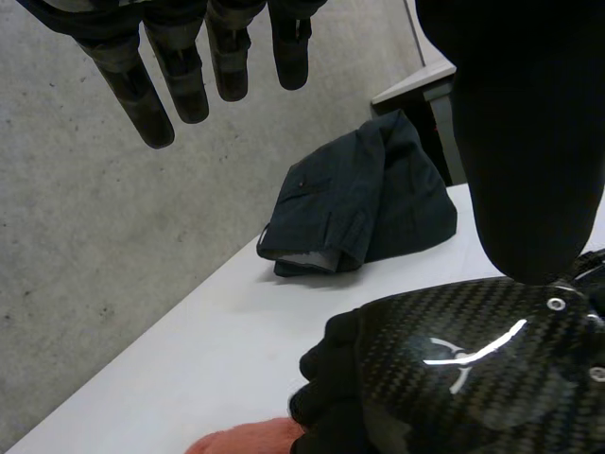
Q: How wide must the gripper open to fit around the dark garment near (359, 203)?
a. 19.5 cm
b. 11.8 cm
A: a. 19.5 cm
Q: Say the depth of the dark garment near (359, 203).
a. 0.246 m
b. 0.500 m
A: b. 0.500 m
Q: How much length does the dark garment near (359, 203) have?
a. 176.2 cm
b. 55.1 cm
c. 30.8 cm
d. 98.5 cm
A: c. 30.8 cm
